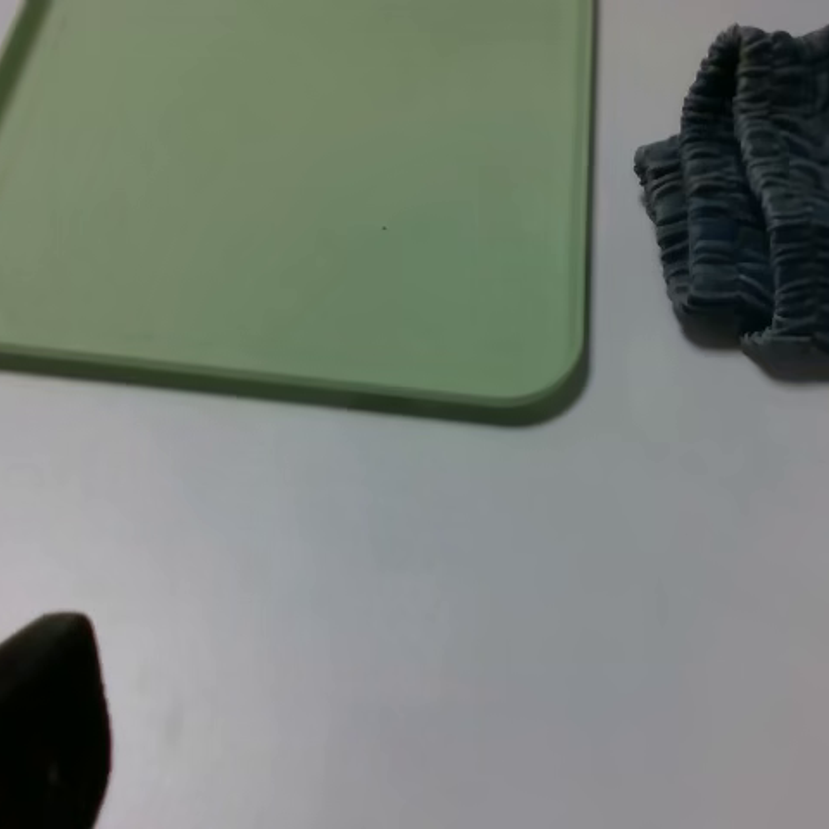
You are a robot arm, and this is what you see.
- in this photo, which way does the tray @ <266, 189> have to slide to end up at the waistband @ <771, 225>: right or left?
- Right.
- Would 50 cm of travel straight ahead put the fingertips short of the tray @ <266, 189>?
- Nope.
